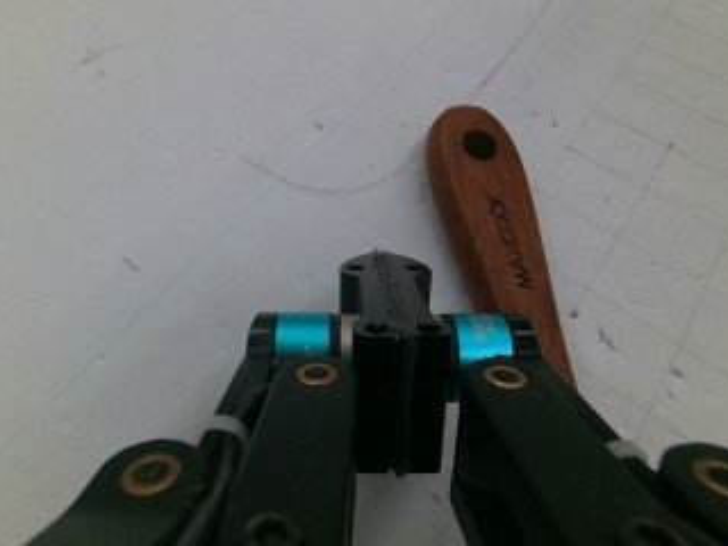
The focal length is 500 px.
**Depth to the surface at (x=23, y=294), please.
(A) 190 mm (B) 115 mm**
(B) 115 mm

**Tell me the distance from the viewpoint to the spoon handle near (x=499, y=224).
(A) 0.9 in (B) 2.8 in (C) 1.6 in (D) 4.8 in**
(D) 4.8 in

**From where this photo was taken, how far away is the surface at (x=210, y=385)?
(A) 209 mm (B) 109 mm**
(B) 109 mm

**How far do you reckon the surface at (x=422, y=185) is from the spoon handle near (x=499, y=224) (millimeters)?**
27 mm.

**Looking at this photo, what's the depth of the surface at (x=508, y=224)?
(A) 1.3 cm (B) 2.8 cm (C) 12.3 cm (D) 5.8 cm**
(C) 12.3 cm

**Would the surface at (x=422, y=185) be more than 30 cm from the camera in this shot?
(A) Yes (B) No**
(B) No

